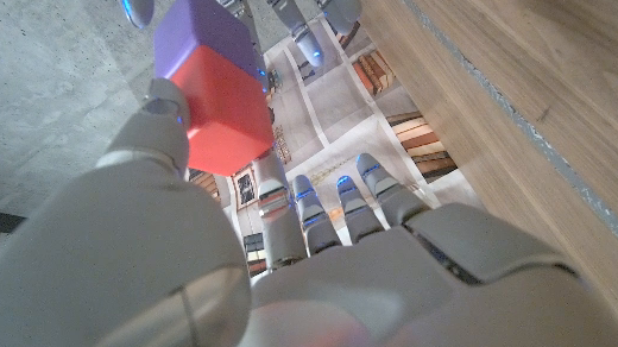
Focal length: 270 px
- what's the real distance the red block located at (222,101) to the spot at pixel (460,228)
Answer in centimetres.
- 10.3 cm
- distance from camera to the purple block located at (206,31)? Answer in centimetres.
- 13.3 cm
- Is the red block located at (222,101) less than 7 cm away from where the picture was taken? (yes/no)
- no
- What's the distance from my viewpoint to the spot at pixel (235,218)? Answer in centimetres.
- 72.3 cm
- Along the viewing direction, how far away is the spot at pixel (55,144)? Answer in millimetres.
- 981 mm
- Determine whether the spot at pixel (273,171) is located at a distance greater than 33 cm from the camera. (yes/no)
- no
